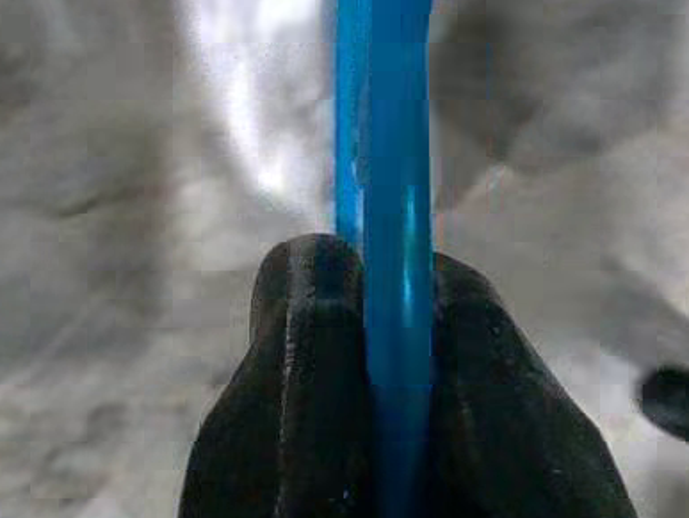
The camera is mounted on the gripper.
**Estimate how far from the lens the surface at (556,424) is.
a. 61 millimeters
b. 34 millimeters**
a

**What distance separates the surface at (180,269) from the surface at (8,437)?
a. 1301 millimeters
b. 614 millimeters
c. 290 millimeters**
c

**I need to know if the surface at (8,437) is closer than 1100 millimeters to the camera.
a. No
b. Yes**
b

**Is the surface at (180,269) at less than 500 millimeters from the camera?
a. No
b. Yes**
a

